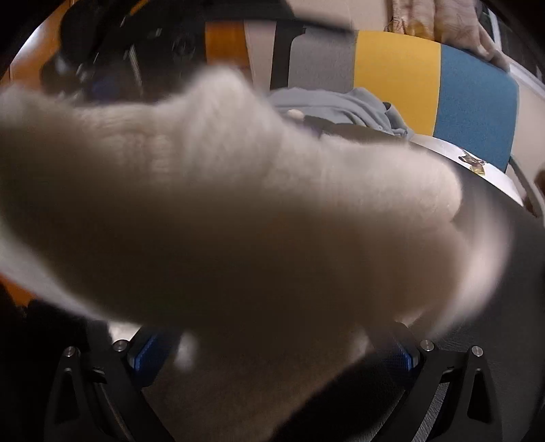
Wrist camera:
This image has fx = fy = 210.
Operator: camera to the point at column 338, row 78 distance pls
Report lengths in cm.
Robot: 69.6
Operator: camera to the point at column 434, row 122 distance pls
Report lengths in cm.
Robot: 52.6
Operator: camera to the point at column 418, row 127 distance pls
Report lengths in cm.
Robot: 58.7
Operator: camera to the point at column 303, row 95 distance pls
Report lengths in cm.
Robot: 70.8
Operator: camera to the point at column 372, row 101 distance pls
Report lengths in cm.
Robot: 58.8
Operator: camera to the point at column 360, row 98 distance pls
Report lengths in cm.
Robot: 60.8
